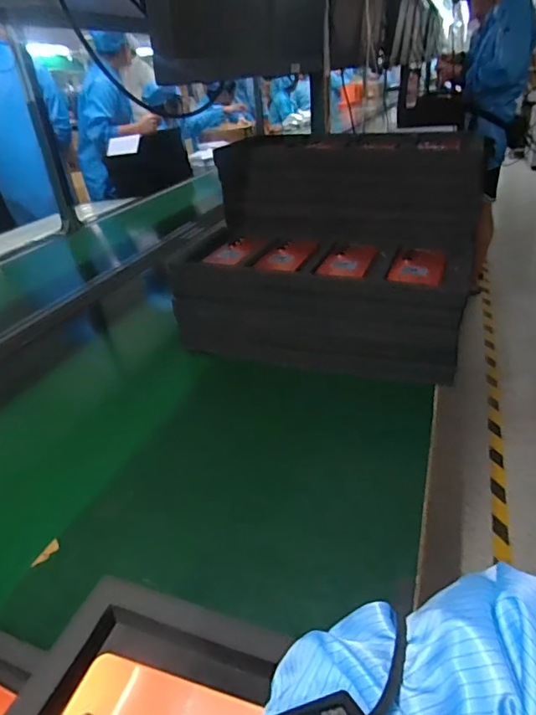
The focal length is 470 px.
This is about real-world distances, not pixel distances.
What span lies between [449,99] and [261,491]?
7.478 feet

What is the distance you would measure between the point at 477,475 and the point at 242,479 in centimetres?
109.9

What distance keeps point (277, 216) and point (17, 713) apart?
830mm

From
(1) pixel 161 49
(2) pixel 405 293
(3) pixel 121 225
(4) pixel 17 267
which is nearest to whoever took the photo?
(1) pixel 161 49

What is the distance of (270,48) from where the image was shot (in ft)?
2.866

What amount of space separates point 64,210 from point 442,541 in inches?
63.91

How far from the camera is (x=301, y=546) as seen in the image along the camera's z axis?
51.6 centimetres

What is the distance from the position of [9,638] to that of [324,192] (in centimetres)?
81.3

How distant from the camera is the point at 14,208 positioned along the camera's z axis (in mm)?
2354

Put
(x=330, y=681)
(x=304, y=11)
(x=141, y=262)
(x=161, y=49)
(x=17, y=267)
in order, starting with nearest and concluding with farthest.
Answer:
1. (x=330, y=681)
2. (x=161, y=49)
3. (x=304, y=11)
4. (x=141, y=262)
5. (x=17, y=267)

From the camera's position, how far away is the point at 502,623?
22.5cm

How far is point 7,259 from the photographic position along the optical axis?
152.6 cm

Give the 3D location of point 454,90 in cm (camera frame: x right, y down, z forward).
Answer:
(87.4, -125.2, 220.2)

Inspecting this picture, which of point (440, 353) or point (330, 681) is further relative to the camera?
point (440, 353)

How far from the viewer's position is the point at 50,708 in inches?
11.31

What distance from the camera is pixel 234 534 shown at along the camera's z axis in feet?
1.744

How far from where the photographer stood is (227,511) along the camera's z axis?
575mm

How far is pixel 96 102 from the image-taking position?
7.004 feet

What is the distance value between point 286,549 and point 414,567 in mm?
133

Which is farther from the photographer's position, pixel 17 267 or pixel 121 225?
pixel 121 225

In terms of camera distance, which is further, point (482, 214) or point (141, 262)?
point (482, 214)

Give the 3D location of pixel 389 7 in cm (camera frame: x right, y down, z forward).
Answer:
(47.0, -134.9, 181.1)

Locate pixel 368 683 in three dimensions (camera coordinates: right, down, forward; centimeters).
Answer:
(4.5, 14.4, 20.7)
